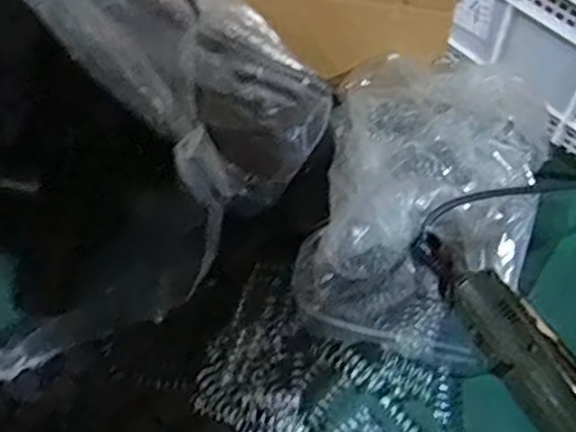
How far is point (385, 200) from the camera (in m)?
0.479
